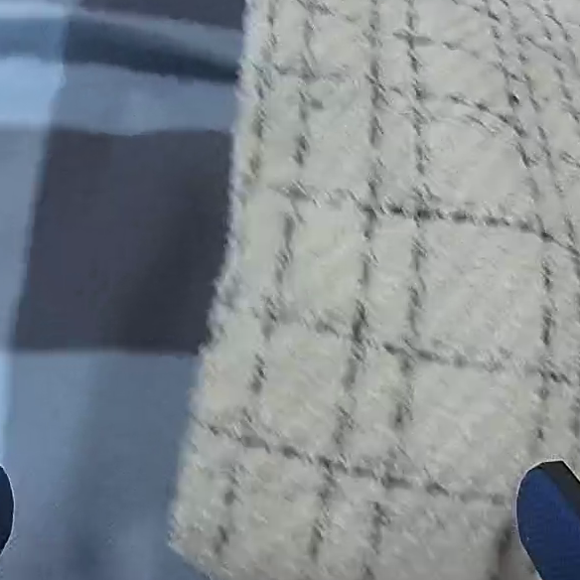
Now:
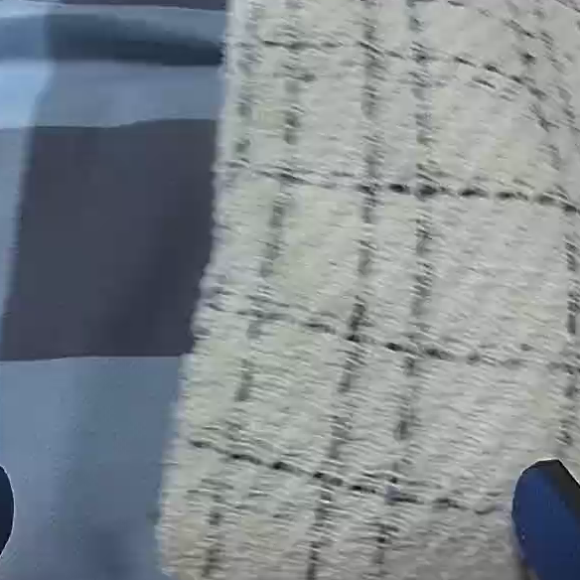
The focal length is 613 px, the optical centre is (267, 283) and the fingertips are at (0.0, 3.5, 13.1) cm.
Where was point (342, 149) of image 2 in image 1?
[347, 172]
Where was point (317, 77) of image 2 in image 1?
[325, 106]
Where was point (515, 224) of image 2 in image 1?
[499, 247]
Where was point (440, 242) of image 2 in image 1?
[432, 260]
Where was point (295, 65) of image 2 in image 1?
[306, 92]
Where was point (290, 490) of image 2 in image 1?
[297, 474]
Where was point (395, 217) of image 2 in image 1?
[394, 235]
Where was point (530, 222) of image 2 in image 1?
[512, 246]
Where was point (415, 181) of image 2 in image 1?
[411, 204]
